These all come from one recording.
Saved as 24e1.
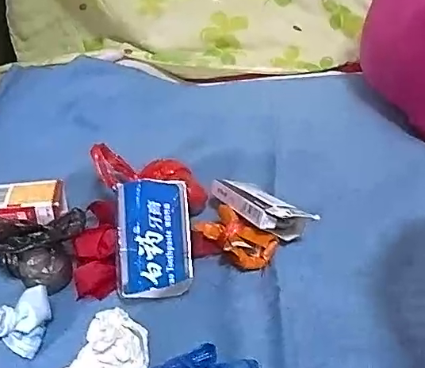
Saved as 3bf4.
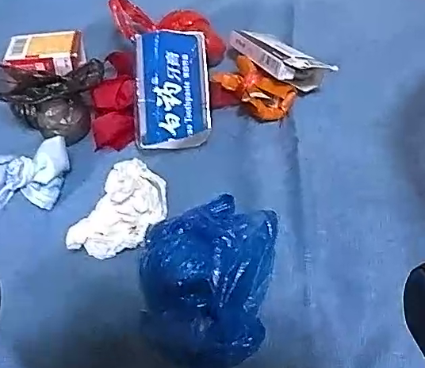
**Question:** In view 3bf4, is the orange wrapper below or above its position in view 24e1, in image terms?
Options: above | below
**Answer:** above

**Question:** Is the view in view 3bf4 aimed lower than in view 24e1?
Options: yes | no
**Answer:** yes

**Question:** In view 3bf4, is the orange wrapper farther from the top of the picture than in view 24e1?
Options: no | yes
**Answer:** no

